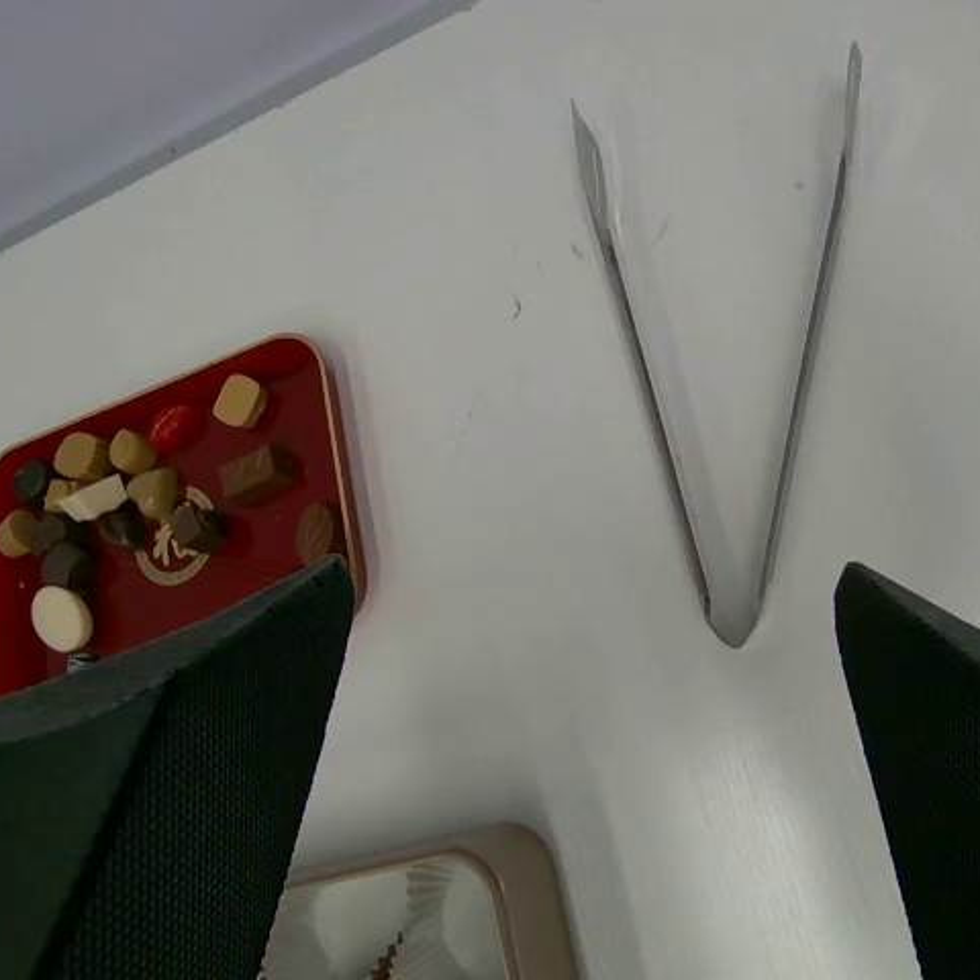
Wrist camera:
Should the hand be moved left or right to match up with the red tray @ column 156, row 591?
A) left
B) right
A)
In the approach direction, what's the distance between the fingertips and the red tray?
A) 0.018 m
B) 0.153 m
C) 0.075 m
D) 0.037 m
B)
